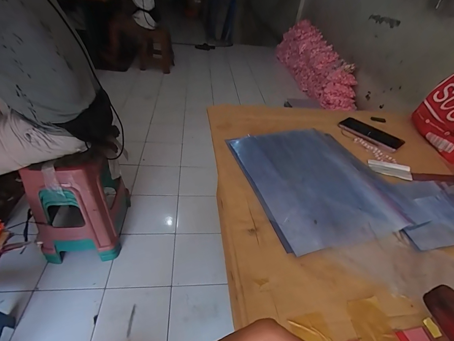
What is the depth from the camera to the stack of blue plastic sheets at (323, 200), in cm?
51.9
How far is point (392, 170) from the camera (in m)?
0.576
